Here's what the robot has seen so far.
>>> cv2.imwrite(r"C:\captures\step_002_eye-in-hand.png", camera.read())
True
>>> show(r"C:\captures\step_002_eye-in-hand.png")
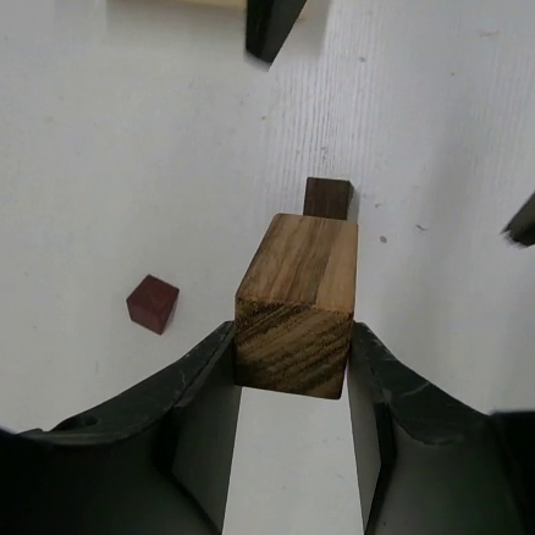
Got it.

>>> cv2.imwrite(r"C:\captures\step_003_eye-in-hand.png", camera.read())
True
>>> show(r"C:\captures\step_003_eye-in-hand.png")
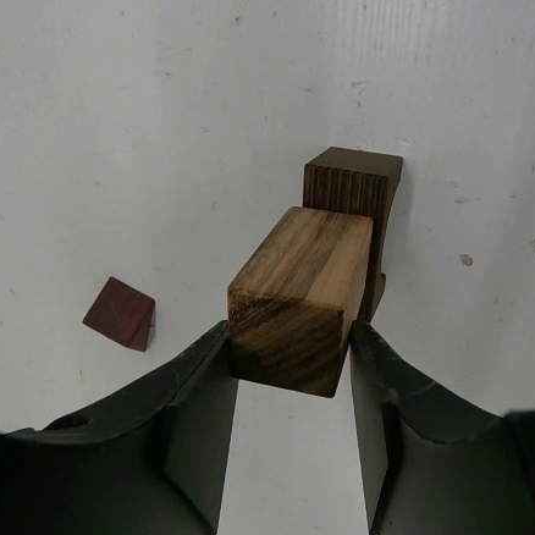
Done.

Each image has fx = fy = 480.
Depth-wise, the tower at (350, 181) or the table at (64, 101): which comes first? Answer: tower
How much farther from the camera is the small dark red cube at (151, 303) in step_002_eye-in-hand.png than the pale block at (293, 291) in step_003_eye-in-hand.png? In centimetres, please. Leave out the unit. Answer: 24.4
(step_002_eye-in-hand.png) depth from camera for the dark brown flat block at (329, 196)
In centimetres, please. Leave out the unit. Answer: 32.1
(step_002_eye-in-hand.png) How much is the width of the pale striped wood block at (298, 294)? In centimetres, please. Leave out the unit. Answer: 3.0
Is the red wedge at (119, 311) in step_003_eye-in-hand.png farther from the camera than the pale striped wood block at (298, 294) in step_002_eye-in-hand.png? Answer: yep
